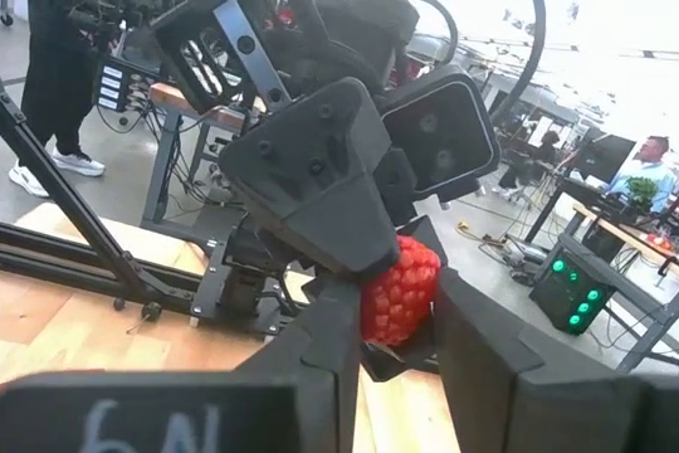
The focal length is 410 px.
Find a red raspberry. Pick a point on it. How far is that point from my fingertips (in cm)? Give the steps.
Where the fingertips would meet: at (388, 294), depth ≈ 10.9 cm
Red raspberry: at (400, 295), depth ≈ 10.6 cm
Ahead = object depth - fingertip depth = 10.6 - 10.9 = -0.3 cm
Right of the fingertips ≈ 0.3 cm
Down from the fingertips ≈ 0.0 cm
Distance = √(ahead² + right² + down²) = √((-0.3)² + 0.3² + 0.0²) = 0.4 cm
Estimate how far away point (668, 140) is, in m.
3.709
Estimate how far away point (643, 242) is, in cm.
294.0
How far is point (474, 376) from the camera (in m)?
0.072
